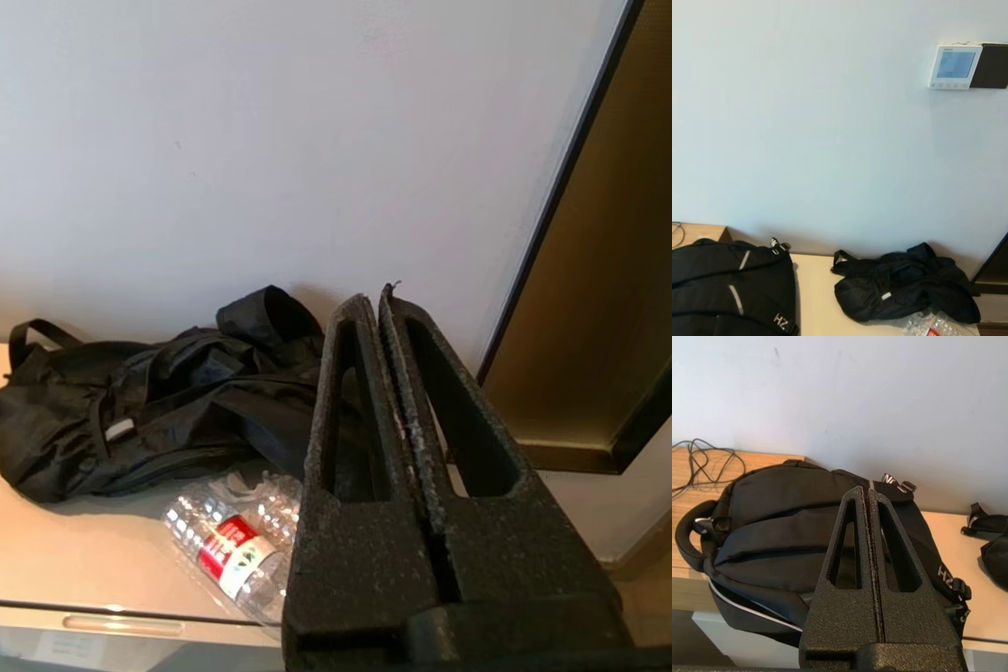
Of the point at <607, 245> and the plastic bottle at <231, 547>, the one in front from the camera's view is the plastic bottle at <231, 547>.
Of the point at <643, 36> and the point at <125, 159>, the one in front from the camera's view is the point at <643, 36>.
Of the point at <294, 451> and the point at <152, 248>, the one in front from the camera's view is the point at <294, 451>.
